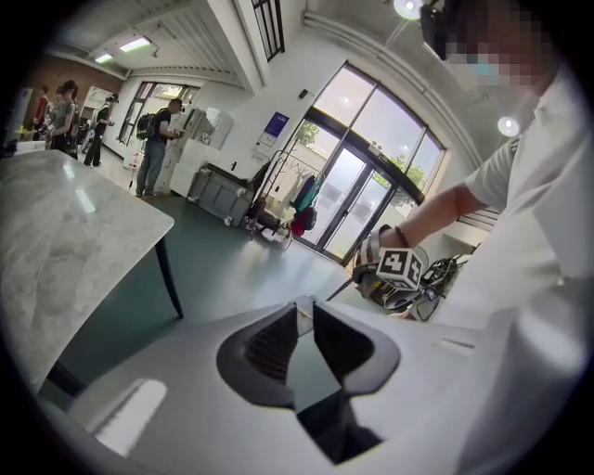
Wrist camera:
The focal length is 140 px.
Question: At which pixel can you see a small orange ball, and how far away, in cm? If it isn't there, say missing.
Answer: missing

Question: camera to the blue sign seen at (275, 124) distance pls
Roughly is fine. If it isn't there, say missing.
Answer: 212 centimeters.

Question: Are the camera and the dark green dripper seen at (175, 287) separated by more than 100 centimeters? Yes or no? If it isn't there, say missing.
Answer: missing

